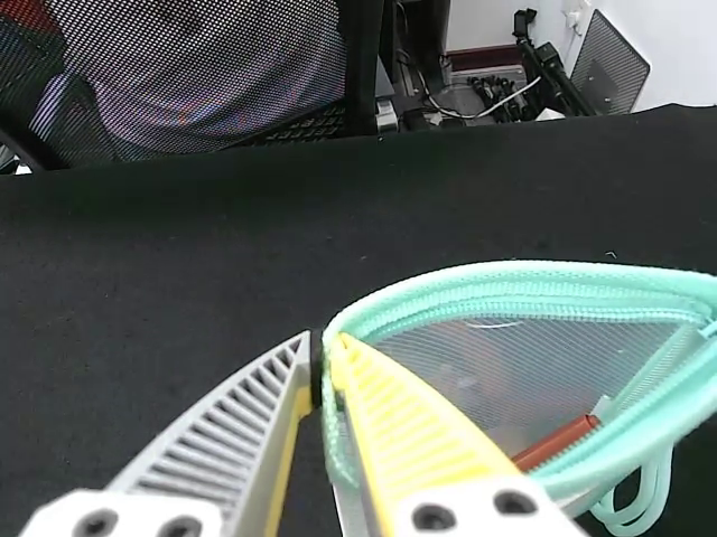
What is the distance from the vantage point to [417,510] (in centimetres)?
7.7

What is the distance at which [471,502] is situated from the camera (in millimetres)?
78

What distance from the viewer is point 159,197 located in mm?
455

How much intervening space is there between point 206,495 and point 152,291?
349mm

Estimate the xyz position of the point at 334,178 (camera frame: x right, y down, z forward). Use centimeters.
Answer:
(-2.0, -9.5, 44.5)

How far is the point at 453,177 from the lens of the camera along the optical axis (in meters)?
0.439

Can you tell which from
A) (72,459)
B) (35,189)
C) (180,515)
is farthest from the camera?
(35,189)

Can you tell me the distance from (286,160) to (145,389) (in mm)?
229

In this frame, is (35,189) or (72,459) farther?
(35,189)

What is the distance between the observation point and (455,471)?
0.089 metres

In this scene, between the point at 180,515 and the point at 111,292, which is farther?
the point at 111,292

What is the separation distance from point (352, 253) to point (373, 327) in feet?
0.848

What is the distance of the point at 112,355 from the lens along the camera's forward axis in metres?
0.379

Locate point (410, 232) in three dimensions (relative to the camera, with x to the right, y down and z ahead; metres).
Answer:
(0.043, -0.045, 0.413)

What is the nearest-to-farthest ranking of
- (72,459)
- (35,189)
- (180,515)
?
(180,515) → (72,459) → (35,189)

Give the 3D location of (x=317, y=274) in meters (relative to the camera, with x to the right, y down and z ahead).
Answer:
(-0.031, -0.009, 0.397)

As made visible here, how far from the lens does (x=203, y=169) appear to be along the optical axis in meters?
0.465

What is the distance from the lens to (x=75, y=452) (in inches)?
13.62

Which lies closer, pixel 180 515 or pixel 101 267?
pixel 180 515

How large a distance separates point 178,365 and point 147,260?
105 mm

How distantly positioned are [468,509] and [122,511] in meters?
0.051

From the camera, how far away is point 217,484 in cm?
8.7

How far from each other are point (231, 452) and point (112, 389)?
0.313 m
